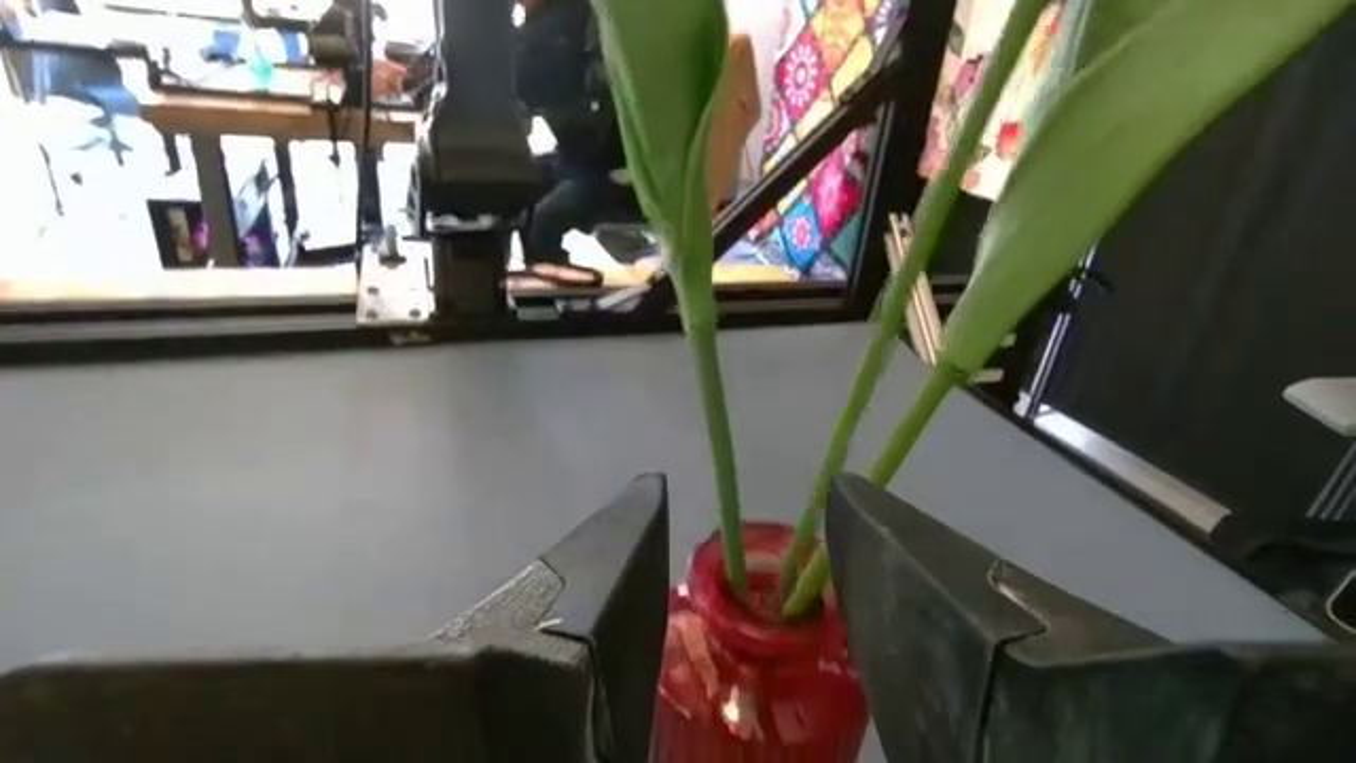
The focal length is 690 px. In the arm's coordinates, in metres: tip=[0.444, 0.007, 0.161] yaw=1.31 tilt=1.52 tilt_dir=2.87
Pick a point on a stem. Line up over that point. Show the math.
Stem: pixel (943, 378)
Going straight down, the gripper lands at: (721, 705)
Gap right in the image ≈ 0.030 m
Gap up in the image ≈ 0.008 m
Image right, in the arm's axes = (cos(yaw), sin(yaw)) = (cos(1.31), sin(1.31)) = (0.258, 0.966)
Image up, in the arm's axes = (-sin(yaw), cos(yaw)) = (-0.966, 0.258)
Move = gap right × image right + gap up × image up = 0.030 × (0.258, 0.966) + 0.008 × (-0.966, 0.258) = (0.000, 0.031) m
New position = tip + move = (0.444, 0.007) + (0.000, 0.031) = (0.444, 0.038) m
Length of the move = √(0.000² + 0.031²) = 0.031 m
Lined up to begin with (within 0.02 m)? 0.031 ≥ 0.02, so no
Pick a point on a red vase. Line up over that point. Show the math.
Red vase: pixel (759, 689)
Going straight down, the gripper lands at: (721, 705)
Gap right in the image ≈ 0.007 m
Gap up in the image ≈ 0.002 m
Image right, in the arm's axes = (cos(yaw), sin(yaw)) = (cos(1.31), sin(1.31)) = (0.258, 0.966)
Image up, in the arm's axes = (-sin(yaw), cos(yaw)) = (-0.966, 0.258)
Move = gap right × image right + gap up × image up = 0.007 × (0.258, 0.966) + 0.002 × (-0.966, 0.258) = (0.000, 0.007) m
New position = tip + move = (0.444, 0.007) + (0.000, 0.007) = (0.444, 0.014) m
Length of the move = √(0.000² + 0.007²) = 0.007 m
Lined up to begin with (within 0.02 m)? 0.007 < 0.02, so yes
